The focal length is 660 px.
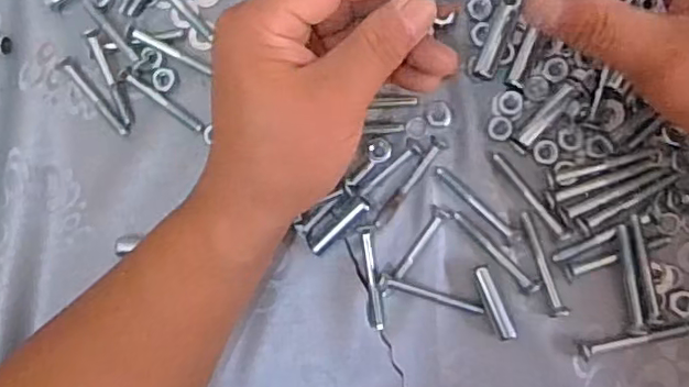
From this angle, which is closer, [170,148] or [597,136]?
[597,136]

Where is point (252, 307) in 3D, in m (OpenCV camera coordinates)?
(-0.051, 0.063, 0.365)

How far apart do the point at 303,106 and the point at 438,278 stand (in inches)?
5.39

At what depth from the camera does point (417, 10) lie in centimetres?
27.9

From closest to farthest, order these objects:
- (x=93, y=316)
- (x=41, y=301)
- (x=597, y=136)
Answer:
(x=93, y=316)
(x=597, y=136)
(x=41, y=301)

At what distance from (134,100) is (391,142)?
0.146 meters

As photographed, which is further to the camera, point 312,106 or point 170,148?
point 170,148

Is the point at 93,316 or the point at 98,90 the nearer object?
the point at 93,316

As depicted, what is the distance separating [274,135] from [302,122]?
0.012 metres

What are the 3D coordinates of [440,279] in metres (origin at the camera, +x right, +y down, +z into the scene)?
(0.051, 0.046, 0.350)

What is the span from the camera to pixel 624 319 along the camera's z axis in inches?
13.27

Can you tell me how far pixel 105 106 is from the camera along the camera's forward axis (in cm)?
37.5

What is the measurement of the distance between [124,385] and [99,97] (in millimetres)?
166

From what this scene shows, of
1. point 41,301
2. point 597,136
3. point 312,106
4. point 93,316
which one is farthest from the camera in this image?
point 41,301

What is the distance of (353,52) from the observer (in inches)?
10.64

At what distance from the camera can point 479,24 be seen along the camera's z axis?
0.348m

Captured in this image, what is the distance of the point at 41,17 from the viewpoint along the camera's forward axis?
1.253 feet

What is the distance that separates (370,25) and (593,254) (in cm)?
16.6

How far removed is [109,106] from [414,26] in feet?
0.621

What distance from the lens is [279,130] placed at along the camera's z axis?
0.860 feet

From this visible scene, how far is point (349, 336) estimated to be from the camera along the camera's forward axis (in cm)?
35.5

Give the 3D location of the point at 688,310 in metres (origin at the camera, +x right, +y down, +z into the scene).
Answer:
(0.172, 0.059, 0.333)

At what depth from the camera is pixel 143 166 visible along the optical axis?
1.231 ft
